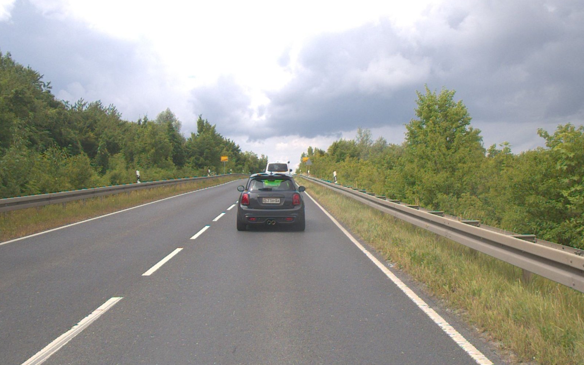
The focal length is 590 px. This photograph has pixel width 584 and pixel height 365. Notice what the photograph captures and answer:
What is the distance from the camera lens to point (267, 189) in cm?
1434

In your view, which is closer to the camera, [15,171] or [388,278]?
[388,278]

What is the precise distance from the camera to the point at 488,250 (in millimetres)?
7525

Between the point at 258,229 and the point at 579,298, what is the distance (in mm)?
10081

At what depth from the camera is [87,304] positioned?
6652 millimetres

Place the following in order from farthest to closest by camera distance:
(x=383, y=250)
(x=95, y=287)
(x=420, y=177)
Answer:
1. (x=420, y=177)
2. (x=383, y=250)
3. (x=95, y=287)

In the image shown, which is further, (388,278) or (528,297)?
(388,278)

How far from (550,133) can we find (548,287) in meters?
4.79

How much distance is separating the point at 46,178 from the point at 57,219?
7555 millimetres

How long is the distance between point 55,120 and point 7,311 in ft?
189

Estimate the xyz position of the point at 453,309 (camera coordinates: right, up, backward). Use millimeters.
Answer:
(1823, -1360, -6745)

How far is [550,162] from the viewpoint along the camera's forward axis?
423 inches

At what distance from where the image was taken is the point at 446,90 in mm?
21935

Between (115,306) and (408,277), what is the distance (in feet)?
13.7

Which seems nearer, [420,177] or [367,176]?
[420,177]

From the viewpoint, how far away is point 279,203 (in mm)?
14264

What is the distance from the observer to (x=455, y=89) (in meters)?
21.8

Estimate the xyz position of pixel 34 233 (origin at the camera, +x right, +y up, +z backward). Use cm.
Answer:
(-601, -114, -1372)

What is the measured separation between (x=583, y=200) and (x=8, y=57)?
6315 centimetres

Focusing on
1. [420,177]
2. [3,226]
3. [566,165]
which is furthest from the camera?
[420,177]

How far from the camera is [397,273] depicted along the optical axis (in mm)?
9059

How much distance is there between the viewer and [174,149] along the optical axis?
58294 mm

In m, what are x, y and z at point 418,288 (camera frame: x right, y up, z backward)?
(1.67, -1.34, -7.91)
